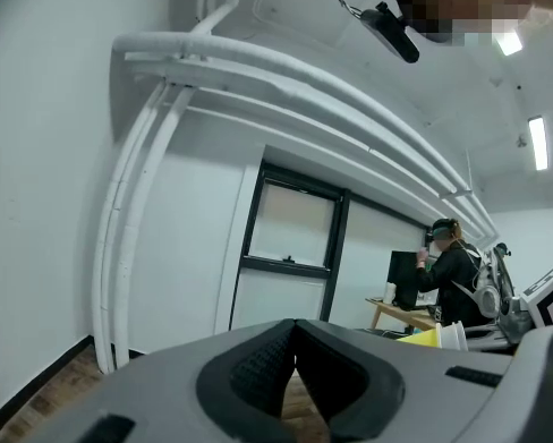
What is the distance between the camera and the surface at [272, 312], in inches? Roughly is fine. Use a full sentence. The surface at [272, 312] lies at roughly 57 inches from the camera.
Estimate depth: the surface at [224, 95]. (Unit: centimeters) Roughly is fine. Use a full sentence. The surface at [224, 95] appears at a camera distance of 110 centimeters.
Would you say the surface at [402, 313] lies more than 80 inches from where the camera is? no
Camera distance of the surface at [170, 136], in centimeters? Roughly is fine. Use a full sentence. The camera sees the surface at [170, 136] at a depth of 93 centimeters.
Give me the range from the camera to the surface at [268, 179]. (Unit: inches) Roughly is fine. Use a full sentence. Relative to the camera, the surface at [268, 179] sits at a depth of 60 inches.
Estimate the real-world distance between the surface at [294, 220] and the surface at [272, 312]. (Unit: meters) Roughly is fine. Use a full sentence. The direct distance between the surface at [294, 220] and the surface at [272, 312] works out to 0.88 meters.
